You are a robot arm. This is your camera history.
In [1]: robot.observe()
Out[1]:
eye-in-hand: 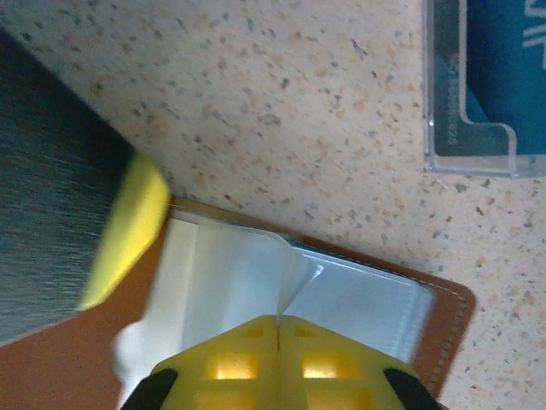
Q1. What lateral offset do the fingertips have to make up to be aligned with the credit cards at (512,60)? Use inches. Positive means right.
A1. 2.5

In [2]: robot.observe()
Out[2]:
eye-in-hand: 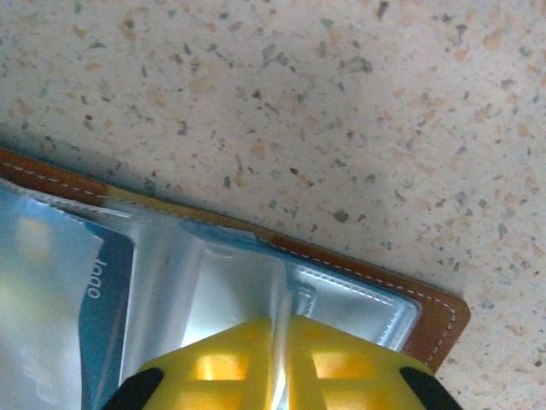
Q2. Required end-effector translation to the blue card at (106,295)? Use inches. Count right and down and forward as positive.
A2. -1.9, -0.4, 0.1

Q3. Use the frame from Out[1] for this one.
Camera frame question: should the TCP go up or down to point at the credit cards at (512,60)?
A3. up

